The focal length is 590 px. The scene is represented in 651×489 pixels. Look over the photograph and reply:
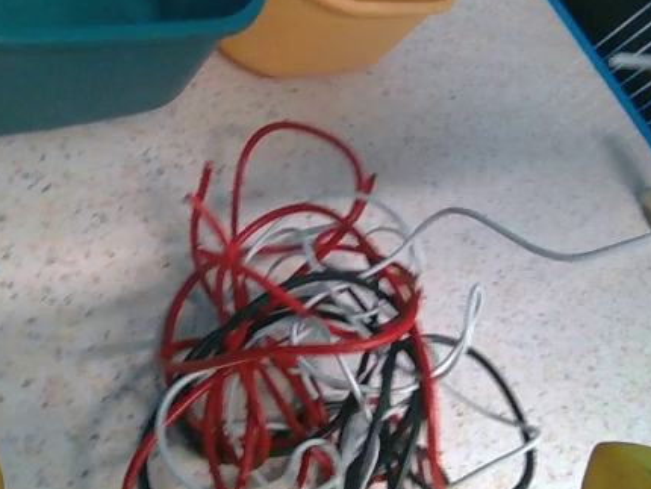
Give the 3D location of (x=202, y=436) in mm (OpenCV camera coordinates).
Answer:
(-40, 62, 187)

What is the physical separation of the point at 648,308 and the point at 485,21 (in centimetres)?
27.9

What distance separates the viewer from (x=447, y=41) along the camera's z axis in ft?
1.554

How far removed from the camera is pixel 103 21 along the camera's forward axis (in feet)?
0.854

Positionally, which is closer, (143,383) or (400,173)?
(143,383)

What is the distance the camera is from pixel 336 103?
0.343 m

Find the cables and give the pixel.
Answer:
(312, 394)

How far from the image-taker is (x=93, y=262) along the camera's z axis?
20.5cm

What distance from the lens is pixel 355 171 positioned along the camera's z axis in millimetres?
320

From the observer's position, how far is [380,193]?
0.325 m

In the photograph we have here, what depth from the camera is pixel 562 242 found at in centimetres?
41.8

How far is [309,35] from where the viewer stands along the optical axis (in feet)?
0.933

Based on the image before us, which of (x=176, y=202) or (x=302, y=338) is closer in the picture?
(x=302, y=338)

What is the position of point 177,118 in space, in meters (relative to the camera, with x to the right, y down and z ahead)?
(-0.067, -0.057, 0.264)

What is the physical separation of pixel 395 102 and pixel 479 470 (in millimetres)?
225

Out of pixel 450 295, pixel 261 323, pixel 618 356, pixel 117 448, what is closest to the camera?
pixel 117 448

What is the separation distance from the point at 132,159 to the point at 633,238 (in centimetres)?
41.4

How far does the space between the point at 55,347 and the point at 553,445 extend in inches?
9.65
